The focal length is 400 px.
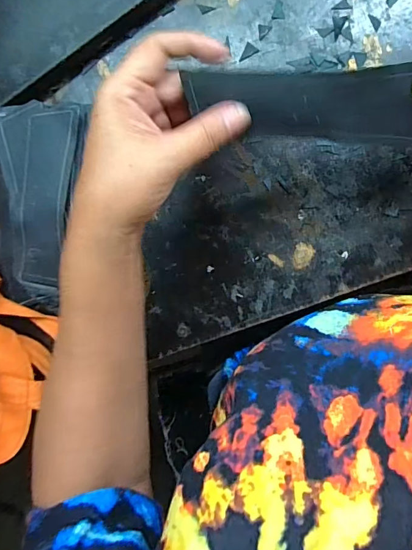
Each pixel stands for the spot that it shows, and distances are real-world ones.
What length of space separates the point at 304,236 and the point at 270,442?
0.533 feet

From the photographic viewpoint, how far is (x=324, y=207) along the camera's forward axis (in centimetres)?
32.8

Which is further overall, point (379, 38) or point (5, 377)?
point (5, 377)

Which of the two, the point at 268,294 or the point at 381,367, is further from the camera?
the point at 268,294

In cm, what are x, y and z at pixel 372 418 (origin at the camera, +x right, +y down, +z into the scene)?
(9.4, 7.8, 23.1)

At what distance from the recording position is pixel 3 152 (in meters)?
0.356

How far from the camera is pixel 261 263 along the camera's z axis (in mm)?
351

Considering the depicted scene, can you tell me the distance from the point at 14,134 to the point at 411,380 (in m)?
0.353

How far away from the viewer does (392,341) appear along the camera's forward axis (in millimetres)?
273

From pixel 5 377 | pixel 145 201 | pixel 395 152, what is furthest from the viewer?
pixel 5 377

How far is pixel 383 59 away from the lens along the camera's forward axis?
11.43 inches

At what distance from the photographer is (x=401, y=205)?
0.312 meters

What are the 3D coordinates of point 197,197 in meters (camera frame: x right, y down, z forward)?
(-0.006, -0.070, 0.354)

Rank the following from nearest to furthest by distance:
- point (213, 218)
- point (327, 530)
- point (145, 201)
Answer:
point (327, 530) < point (145, 201) < point (213, 218)

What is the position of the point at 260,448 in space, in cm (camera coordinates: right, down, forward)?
(3.2, 9.4, 24.3)

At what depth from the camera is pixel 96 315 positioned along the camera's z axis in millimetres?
275

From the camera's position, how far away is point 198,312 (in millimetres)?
376

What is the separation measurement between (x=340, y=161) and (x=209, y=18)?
166 millimetres

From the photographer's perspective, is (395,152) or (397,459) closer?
(397,459)

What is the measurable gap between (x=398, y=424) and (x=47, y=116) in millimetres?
339

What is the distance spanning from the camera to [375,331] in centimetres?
29.5

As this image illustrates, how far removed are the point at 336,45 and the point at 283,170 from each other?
112 millimetres

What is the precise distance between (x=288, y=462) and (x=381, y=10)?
32.9cm
